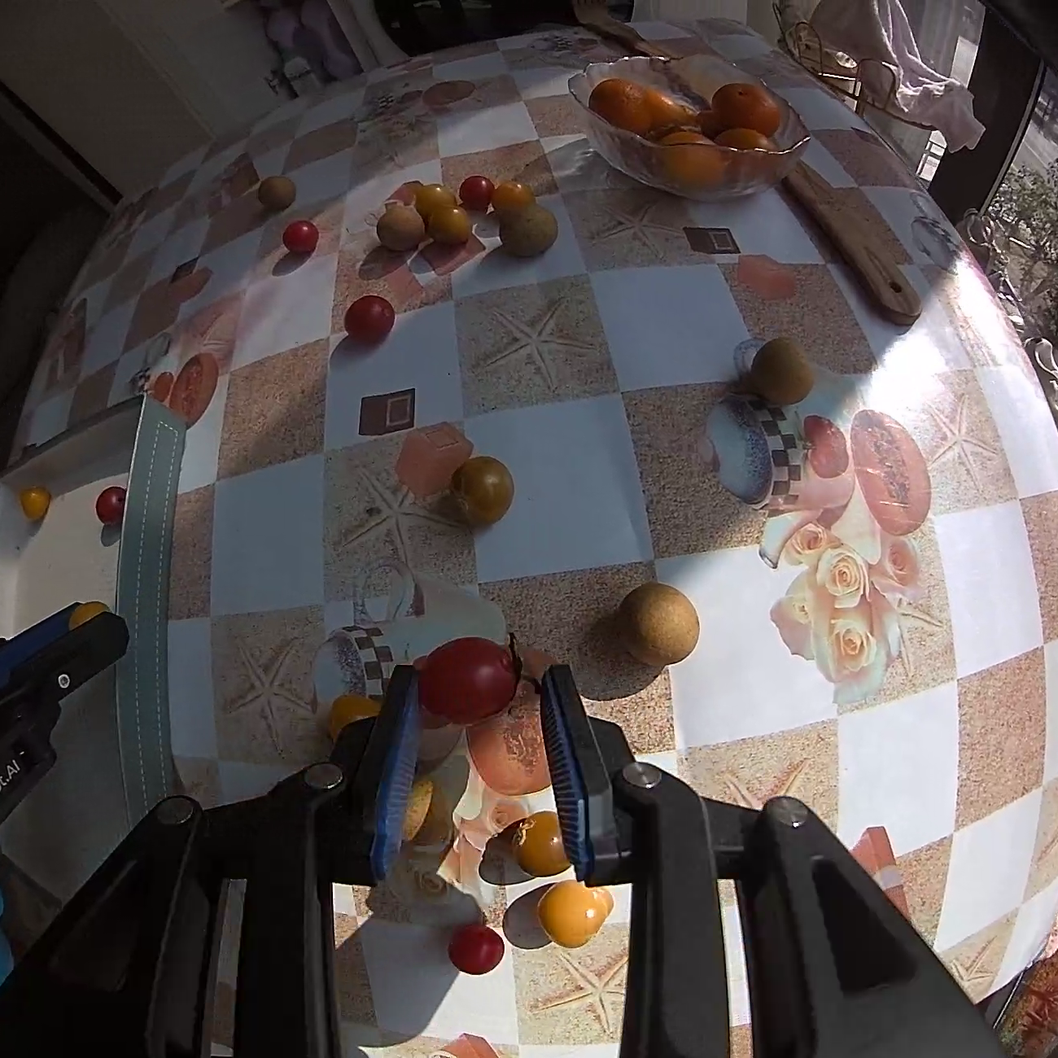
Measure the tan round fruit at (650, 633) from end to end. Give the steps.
Physical size ≈ 2.5 cm
Edge pixels: (632, 658), (682, 593)
Apparent size = √((682 − 632)² + (658 − 593)²) = 82 px
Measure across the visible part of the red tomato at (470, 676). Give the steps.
Physical size ≈ 2.1 cm
Edge pixels: (466, 636), (476, 724)
Apparent size = √((476 − 466)² + (724 − 636)²) = 89 px
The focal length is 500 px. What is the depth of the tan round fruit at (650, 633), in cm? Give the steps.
Distance from the camera = focal length × physical size / apparent size = 500 × 2.5 / 82 = 15.2 cm
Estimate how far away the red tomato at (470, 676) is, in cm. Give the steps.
Distance from the camera = focal length × physical size / apparent size = 500 × 2.1 / 89 = 11.8 cm
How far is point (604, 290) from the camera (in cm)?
19.3
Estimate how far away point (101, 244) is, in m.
0.347
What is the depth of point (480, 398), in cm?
19.5
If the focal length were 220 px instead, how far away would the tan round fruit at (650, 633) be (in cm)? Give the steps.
Distance from the camera = focal length × physical size / apparent size = 220 × 2.5 / 82 = 6.7 cm
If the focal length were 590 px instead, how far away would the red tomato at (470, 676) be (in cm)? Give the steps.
Distance from the camera = focal length × physical size / apparent size = 590 × 2.1 / 89 = 13.9 cm
